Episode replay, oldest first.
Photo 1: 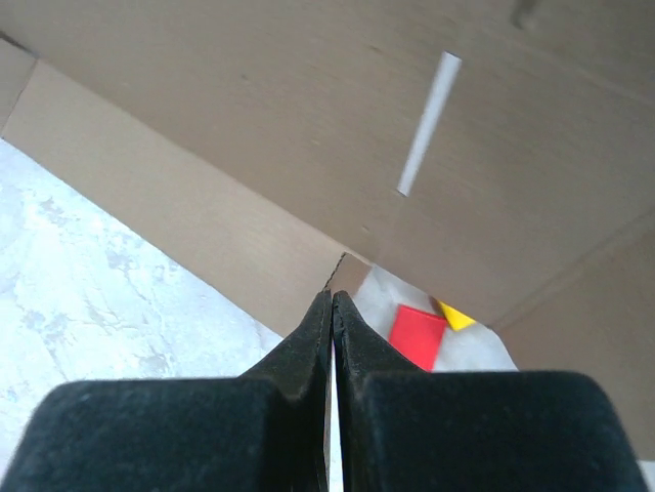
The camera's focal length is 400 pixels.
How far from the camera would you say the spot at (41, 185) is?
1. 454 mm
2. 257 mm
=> 2
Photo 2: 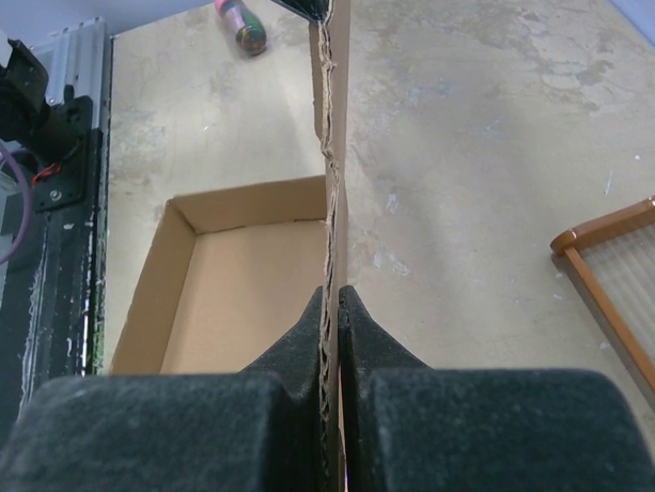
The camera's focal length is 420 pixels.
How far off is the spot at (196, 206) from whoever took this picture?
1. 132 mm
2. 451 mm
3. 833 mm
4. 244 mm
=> 2
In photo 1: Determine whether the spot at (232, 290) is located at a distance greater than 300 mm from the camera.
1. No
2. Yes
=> 1
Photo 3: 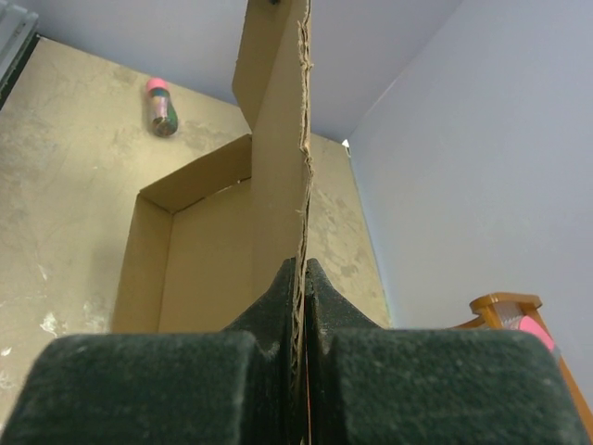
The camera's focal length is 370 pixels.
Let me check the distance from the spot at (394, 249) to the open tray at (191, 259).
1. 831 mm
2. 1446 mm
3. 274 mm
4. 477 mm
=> 4
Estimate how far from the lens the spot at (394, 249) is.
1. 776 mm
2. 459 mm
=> 1
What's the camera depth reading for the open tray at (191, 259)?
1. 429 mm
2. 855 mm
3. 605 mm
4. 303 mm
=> 1
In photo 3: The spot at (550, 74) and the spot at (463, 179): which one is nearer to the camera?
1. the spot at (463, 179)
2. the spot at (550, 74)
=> 2
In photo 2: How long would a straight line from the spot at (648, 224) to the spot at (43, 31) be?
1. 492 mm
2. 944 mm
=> 2
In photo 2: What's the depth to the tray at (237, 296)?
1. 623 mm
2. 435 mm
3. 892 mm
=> 2
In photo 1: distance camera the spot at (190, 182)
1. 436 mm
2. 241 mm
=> 2
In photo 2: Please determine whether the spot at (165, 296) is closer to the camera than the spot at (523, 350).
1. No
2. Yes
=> 1
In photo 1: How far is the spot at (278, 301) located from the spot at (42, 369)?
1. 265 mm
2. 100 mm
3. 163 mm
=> 3
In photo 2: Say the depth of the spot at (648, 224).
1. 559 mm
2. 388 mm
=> 2
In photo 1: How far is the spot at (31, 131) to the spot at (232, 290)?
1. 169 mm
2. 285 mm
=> 1
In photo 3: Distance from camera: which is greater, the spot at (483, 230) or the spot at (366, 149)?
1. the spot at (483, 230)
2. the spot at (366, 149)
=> 2
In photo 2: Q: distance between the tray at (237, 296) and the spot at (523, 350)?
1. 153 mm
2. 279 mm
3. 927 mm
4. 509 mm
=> 2
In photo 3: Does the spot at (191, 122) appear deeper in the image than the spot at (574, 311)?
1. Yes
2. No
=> 1
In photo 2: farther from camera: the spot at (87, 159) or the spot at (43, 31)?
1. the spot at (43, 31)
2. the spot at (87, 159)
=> 1
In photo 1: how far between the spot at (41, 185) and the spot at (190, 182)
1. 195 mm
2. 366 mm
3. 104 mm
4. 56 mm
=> 3
